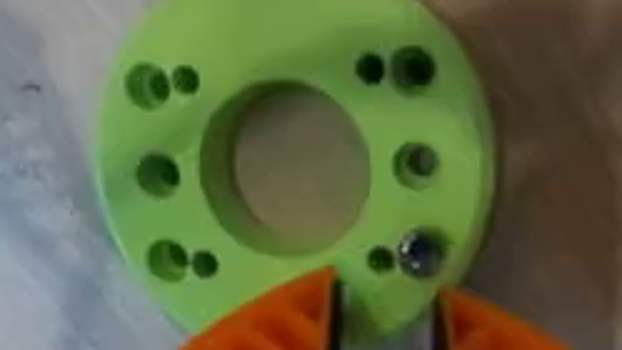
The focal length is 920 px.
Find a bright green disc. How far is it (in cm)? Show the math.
Location: (278, 18)
Endpoints: (98, 130), (494, 160)
Span in pixels = √((494 − 98)² + (160 − 130)²) = 397 px
Real span ≈ 8.3 cm
Distance from the camera = focal length × real span ÷ span in pixels = 920 × 8.3 ÷ 397 = 19.2 cm
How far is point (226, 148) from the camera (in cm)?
20.2
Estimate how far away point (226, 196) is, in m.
0.203
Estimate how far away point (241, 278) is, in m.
0.197
